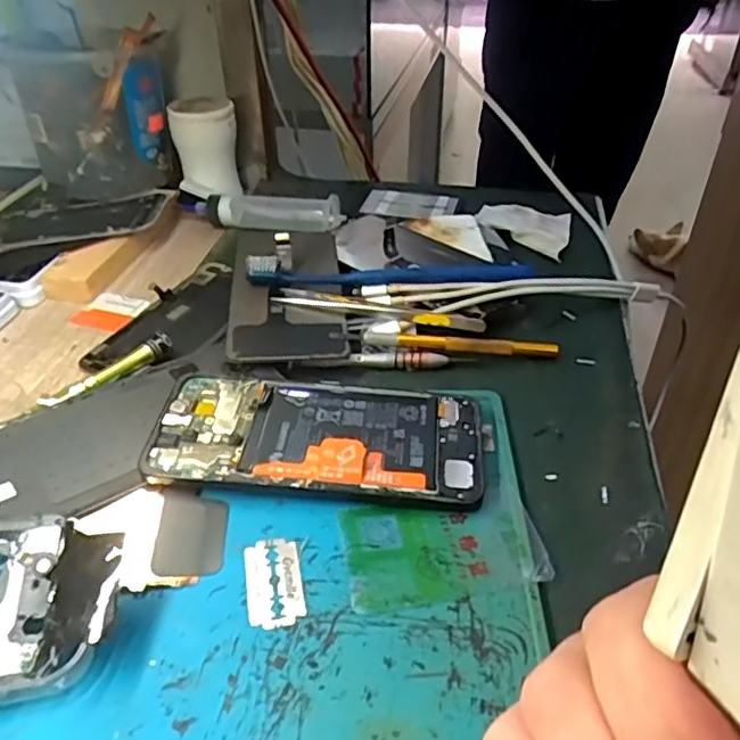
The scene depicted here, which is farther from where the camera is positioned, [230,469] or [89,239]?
[89,239]

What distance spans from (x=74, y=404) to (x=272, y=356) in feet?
0.352

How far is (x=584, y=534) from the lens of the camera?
0.294 m

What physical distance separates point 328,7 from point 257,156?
642 millimetres

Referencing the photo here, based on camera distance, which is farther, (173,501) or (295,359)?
(295,359)

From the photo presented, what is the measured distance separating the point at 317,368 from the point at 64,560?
0.174m

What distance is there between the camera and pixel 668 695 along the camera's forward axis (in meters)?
0.118

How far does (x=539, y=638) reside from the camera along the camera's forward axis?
0.827 ft

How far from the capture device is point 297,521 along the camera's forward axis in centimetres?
29.9

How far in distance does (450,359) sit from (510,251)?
0.478 feet

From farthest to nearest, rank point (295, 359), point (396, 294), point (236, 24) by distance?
1. point (236, 24)
2. point (396, 294)
3. point (295, 359)

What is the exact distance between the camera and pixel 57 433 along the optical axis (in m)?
0.326

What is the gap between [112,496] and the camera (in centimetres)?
30.1

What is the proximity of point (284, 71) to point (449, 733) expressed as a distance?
477mm

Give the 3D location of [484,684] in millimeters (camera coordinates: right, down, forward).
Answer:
(42, 115, 239)

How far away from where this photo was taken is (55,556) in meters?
0.260

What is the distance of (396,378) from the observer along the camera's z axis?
0.384 m

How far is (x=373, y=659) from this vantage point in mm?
248

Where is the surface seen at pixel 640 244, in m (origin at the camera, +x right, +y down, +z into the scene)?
(0.844, -0.393, 2.043)

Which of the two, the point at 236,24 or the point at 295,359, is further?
the point at 236,24

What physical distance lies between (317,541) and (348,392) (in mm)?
89

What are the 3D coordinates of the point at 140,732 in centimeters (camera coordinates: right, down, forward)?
(-8.0, 12.6, 22.8)

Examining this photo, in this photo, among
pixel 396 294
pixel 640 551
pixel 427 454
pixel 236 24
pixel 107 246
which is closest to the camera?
pixel 640 551
